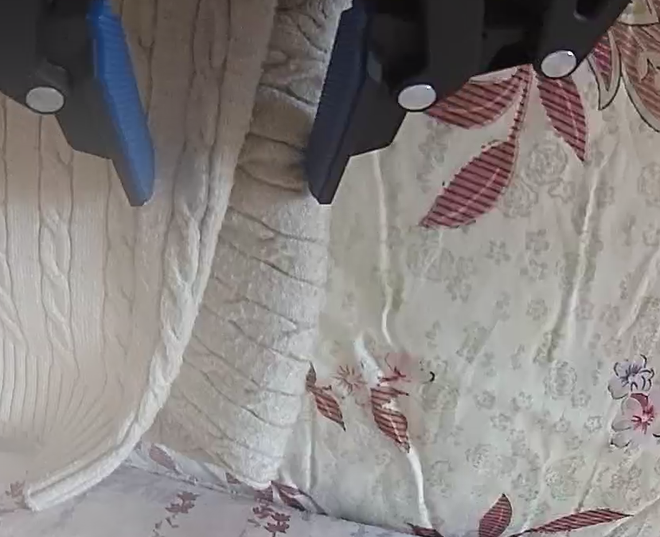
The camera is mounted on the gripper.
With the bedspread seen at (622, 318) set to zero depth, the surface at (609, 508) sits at 31 millimeters.
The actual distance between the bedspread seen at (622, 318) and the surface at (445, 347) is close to 64 millimeters.
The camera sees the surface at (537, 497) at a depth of 177 millimeters.
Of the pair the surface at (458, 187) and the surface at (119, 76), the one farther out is the surface at (458, 187).
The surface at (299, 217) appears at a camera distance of 131 millimeters.
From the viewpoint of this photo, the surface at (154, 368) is 144 millimeters away.
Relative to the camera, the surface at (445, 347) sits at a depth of 157 millimeters.
